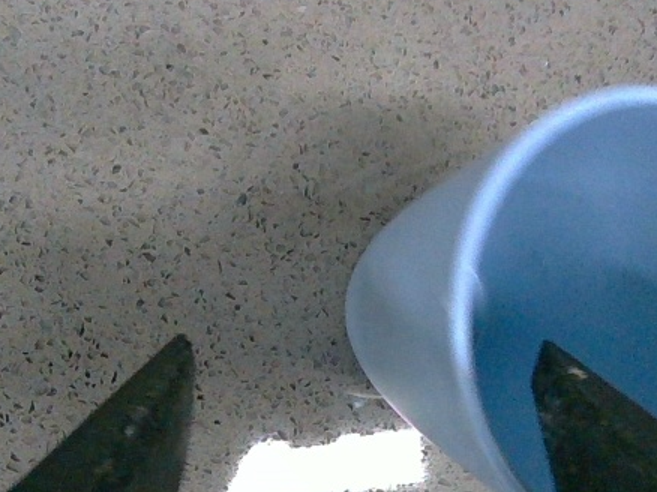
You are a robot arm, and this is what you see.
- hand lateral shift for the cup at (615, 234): 6.4 cm right.
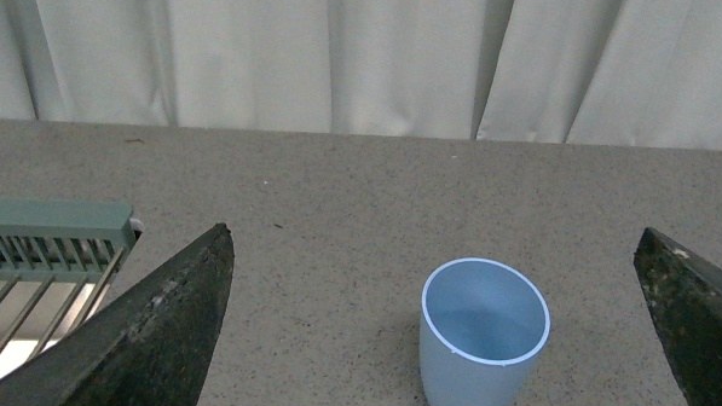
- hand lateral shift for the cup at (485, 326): 6.2 cm right.
